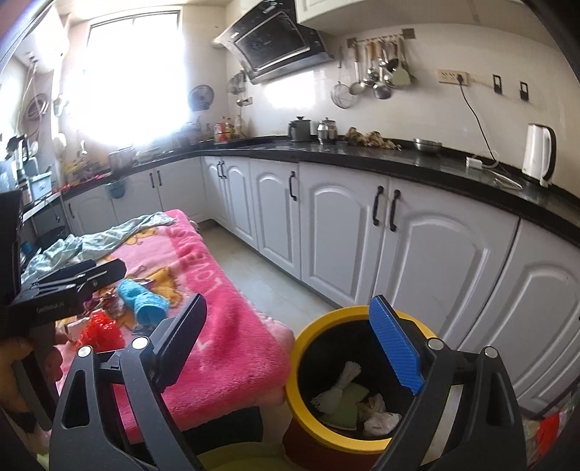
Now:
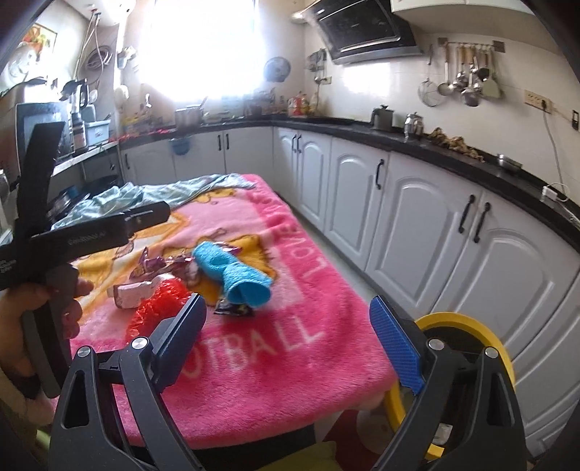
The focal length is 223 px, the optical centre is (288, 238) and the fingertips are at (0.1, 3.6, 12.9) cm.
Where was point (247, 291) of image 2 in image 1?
[149, 313]
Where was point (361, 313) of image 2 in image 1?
[246, 321]
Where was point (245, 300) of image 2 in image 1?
[150, 321]
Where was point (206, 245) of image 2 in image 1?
[126, 281]
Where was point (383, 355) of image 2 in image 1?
[266, 355]
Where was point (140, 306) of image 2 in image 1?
[80, 335]
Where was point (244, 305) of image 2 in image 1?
[151, 325]
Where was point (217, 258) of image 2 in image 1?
[132, 291]
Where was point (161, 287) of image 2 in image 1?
[92, 319]
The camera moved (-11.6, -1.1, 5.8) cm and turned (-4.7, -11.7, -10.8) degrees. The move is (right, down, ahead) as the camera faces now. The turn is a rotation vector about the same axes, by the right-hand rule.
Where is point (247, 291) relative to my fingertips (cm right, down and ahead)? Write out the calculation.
Same point in image 1: (149, 313)
Lens distortion: too large to triangulate
Depth ≈ 26.8 cm
Right of the camera ≈ -5.1 cm
Down from the camera ≈ 6.6 cm
Offset = (right, down, depth) - fingertips = (-5.1, 6.6, 26.8) - (0.1, 3.6, 12.9) = (-5.2, 3.0, 13.9) cm
Between the fingers? no
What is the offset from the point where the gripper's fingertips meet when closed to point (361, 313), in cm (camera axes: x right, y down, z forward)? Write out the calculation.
Same point in image 1: (246, 321)
Lens distortion: too large to triangulate
Depth ≈ 27.7 cm
Right of the camera ≈ 9.9 cm
Down from the camera ≈ 10.2 cm
Offset = (right, down, depth) - fingertips = (9.9, 10.2, 27.7) - (0.1, 3.6, 12.9) = (9.8, 6.6, 14.8) cm
Between the fingers? no
